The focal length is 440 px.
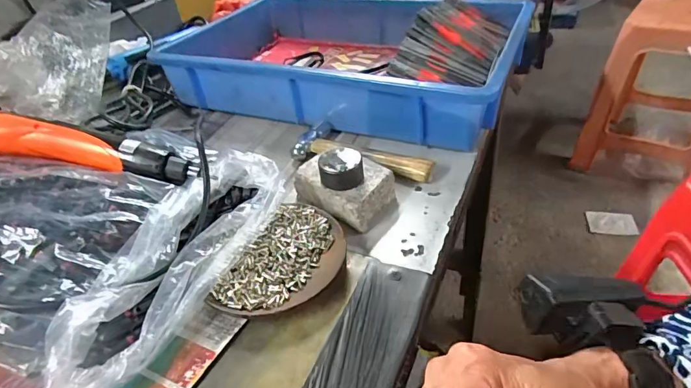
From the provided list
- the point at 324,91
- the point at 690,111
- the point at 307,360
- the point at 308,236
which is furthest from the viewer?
the point at 690,111

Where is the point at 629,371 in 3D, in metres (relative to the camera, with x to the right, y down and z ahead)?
(0.147, 0.092, 0.233)

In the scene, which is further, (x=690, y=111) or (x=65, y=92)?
(x=690, y=111)

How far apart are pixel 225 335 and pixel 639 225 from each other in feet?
4.40

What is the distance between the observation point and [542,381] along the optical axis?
0.653 feet

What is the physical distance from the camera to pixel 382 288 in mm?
313

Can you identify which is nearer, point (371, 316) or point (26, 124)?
point (371, 316)

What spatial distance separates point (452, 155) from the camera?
0.45 meters

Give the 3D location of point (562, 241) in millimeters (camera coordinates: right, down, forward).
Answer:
(615, 135, 1265)

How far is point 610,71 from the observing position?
50.03 inches

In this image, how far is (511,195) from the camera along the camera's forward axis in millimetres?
1394

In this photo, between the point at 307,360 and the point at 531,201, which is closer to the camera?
the point at 307,360

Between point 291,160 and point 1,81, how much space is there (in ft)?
1.23

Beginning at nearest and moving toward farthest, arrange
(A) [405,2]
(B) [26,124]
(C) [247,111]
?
(B) [26,124] < (C) [247,111] < (A) [405,2]

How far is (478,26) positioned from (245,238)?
1.409ft

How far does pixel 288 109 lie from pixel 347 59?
0.703ft

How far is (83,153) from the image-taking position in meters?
0.39

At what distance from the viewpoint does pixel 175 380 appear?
11.07 inches

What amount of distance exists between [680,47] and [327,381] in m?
1.54

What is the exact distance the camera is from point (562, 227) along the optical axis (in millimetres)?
1295

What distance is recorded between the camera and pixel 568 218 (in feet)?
4.35

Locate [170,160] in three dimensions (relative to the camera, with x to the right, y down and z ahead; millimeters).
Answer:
(-157, -30, 394)

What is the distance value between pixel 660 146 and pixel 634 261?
2.741 feet
